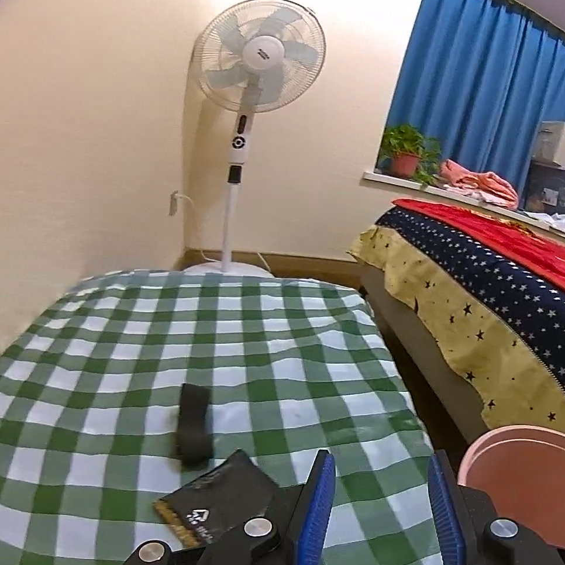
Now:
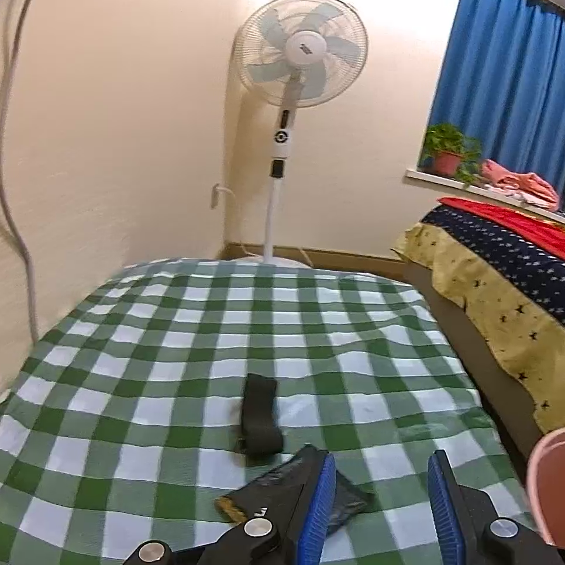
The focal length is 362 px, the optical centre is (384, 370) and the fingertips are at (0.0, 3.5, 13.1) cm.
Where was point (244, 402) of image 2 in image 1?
[180, 410]
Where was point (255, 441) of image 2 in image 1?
[188, 448]
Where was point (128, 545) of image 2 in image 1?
[78, 545]
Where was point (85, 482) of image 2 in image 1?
[41, 489]
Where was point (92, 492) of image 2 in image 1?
[47, 497]
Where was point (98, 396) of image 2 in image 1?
[52, 408]
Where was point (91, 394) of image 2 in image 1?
[46, 406]
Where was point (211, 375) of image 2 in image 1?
[154, 385]
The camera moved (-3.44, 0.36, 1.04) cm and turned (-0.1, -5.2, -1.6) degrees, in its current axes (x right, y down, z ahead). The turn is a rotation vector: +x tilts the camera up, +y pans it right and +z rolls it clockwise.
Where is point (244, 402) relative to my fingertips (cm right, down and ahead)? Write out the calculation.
In image 1: (180, 410)
Lens distortion: too large to triangulate
Estimated depth: about 24.5 cm
Right of the camera: about -10.0 cm
Down from the camera: about 2.3 cm
From the fingertips = (right, down, depth) - fingertips = (-10.0, 2.3, 24.5) - (0.0, 3.5, 13.1) = (-10.0, -1.2, 11.4) cm
Would closing now pinch that exact spot? no
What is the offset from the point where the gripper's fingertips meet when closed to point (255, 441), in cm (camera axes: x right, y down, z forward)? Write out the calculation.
In image 1: (188, 448)
Lens distortion: too large to triangulate
Estimated depth: about 22.6 cm
Right of the camera: about -8.6 cm
Down from the camera: about 4.7 cm
From the fingertips = (right, down, depth) - fingertips = (-8.6, 4.7, 22.6) - (0.0, 3.5, 13.1) = (-8.6, 1.2, 9.5) cm
Would closing now pinch that exact spot? no
